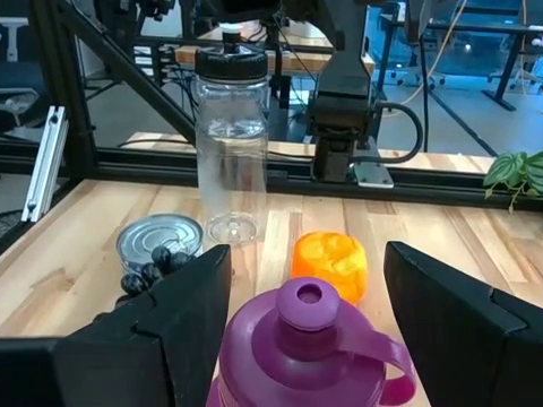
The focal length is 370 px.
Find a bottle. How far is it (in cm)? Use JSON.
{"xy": [231, 66], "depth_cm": 31.9}
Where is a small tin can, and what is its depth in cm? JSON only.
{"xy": [173, 231], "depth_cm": 38.4}
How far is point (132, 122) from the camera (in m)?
2.78
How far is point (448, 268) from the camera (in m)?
0.09
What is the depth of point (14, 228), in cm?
42.3
